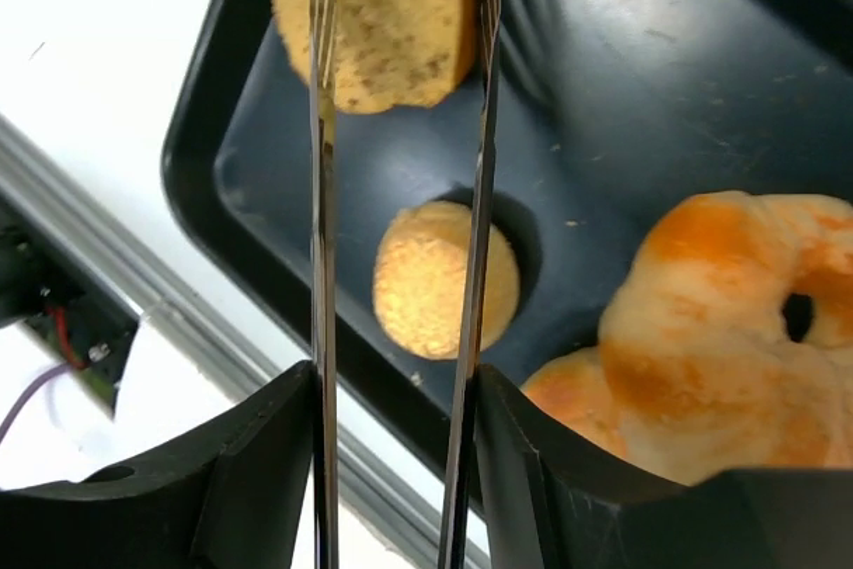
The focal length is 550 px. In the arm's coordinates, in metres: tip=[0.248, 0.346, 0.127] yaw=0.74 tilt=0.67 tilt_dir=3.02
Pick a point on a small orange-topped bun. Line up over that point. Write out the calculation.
Small orange-topped bun: at (710, 391)
Spot straight below the gripper: (494, 286)
Gap right in the image ≈ 0.078 m
Gap up in the image ≈ -0.009 m
Image right, in the arm's axes = (cos(yaw), sin(yaw)) = (cos(0.74), sin(0.74)) = (0.738, 0.674)
Image up, in the arm's axes = (-sin(yaw), cos(yaw)) = (-0.674, 0.738)
Move = gap right × image right + gap up × image up = 0.078 × (0.738, 0.674) + (-0.009) × (-0.674, 0.738) = (0.064, 0.046) m
Target = tip + move = (0.248, 0.346) + (0.064, 0.046) = (0.312, 0.392) m
Length of the move = √(0.064² + 0.046²) = 0.079 m
Lined up to begin with (within 0.02 m)? 0.079 ≥ 0.02, so no
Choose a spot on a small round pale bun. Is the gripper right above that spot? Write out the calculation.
Small round pale bun: at (424, 249)
Spot straight below the gripper: (494, 286)
Gap right in the image ≈ -0.027 m
Gap up in the image ≈ 0.012 m
Image right, in the arm's axes = (cos(yaw), sin(yaw)) = (cos(0.74), sin(0.74)) = (0.738, 0.674)
Image up, in the arm's axes = (-sin(yaw), cos(yaw)) = (-0.674, 0.738)
Move = gap right × image right + gap up × image up = -0.027 × (0.738, 0.674) + 0.012 × (-0.674, 0.738) = (-0.028, -0.009) m
Target = tip + move = (0.248, 0.346) + (-0.028, -0.009) = (0.220, 0.337) m
Length of the move = √((-0.028)² + (-0.009)²) = 0.029 m
Lined up (within 0.02 m)? 0.029 ≥ 0.02, so no
